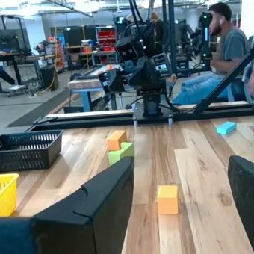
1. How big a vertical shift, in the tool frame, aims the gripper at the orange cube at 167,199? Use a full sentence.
Relative to where the jaws point in the wrist view, the orange cube at 167,199 is 16.7cm down.
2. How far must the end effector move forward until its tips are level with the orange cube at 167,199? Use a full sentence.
Depth-wise, along the approach, the orange cube at 167,199 lies in front of the fingers by 20.2cm.
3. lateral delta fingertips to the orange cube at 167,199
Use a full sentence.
The off-center distance of the orange cube at 167,199 from the gripper centerline is 0.4cm to the left.
